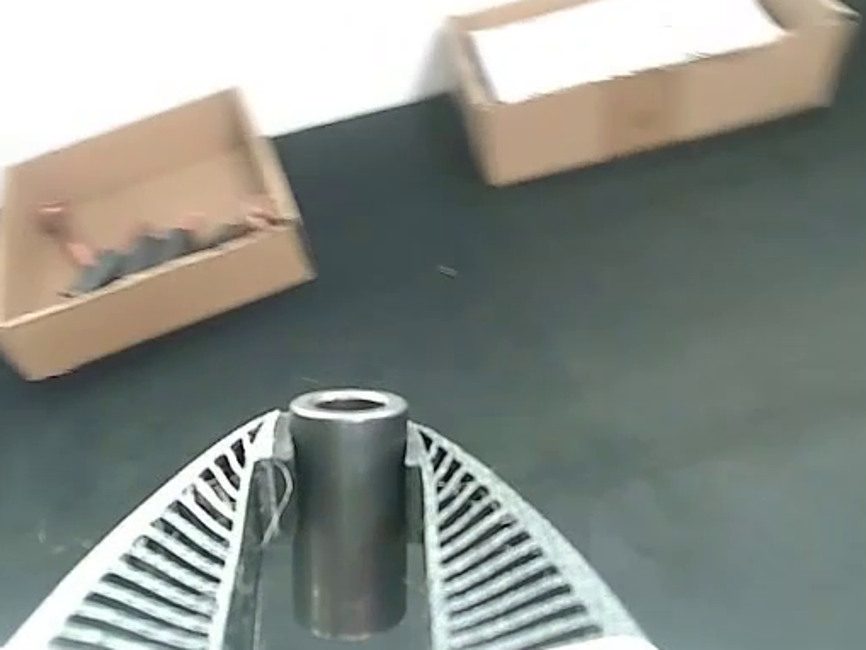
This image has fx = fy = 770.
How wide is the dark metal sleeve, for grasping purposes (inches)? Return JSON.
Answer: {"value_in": 0.7}
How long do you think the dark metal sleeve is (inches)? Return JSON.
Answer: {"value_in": 1.6}
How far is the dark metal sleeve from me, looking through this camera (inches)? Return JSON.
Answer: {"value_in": 4.9}
